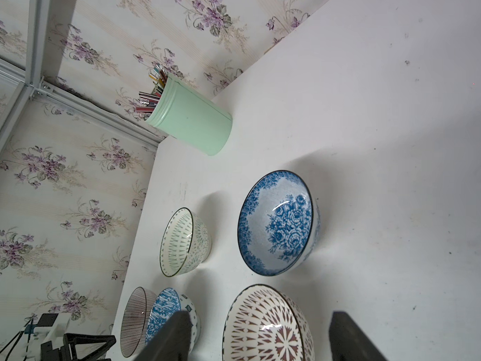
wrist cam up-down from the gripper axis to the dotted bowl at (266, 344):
Down by 180 mm.
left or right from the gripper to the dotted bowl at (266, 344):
Right.
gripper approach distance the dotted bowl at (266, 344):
105 mm.
